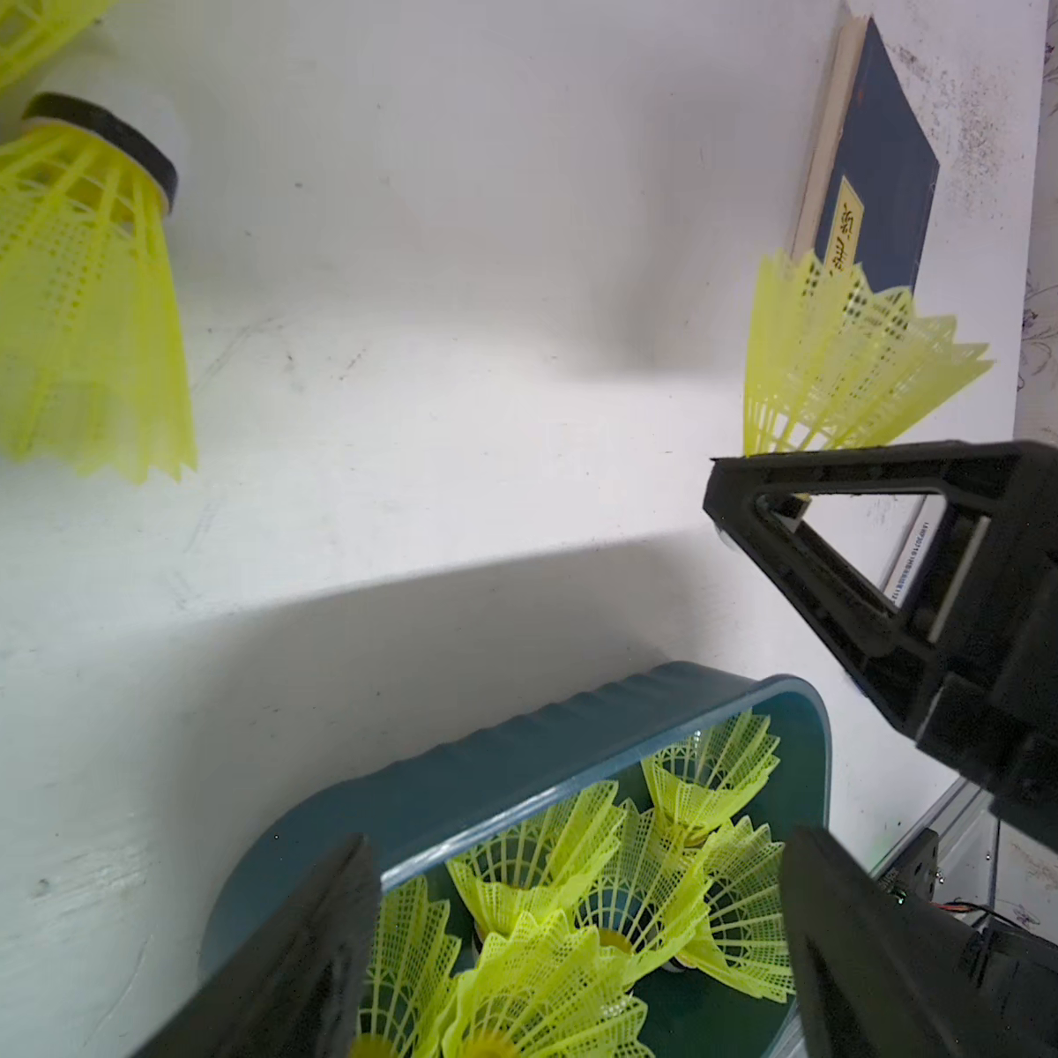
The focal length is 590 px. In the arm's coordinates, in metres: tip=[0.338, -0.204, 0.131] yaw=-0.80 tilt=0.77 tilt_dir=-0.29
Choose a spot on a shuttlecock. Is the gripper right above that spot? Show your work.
Shuttlecock: at (842, 366)
Where the gripper would land: (346, 659)
Error right in the image ~ 0.109 m
Error up in the image ~ 0.082 m
Image right, in the arm's axes = (cos(yaw), sin(yaw)) = (cos(-0.80), sin(-0.80)) = (0.697, -0.717)
Image up, in the arm's axes = (-sin(yaw), cos(yaw)) = (0.717, 0.697)
Move = error right * image right + error up * image up = 0.109 * (0.697, -0.717) + 0.082 * (0.717, 0.697) = (0.135, -0.021) m
Goal = tip + move = (0.338, -0.204) + (0.135, -0.021) = (0.473, -0.225) m
Length of the move = sqrt(0.135**2 + (-0.021)**2) = 0.137 m
Lined up (within 0.02 m)? 0.137 >= 0.02, so no
